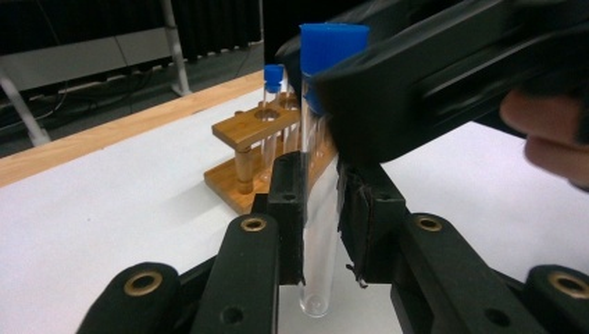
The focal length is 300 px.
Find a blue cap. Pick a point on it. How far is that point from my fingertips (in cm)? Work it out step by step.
Where the fingertips would meet: pixel (320, 187), depth: about 11.4 cm
Blue cap: pixel (332, 41), depth: about 5.6 cm
Ahead = object depth - fingertip depth = 5.6 - 11.4 = -5.8 cm
Right of the fingertips: about -0.2 cm
Down from the fingertips: about -3.1 cm
Total distance = sqrt(ahead^2 + right^2 + down^2) = sqrt((-5.8)^2 + (-0.2)^2 + (-3.1)^2) = 6.6 cm
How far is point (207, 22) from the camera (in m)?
2.203
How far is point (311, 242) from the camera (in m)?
0.087
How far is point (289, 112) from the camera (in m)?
0.271
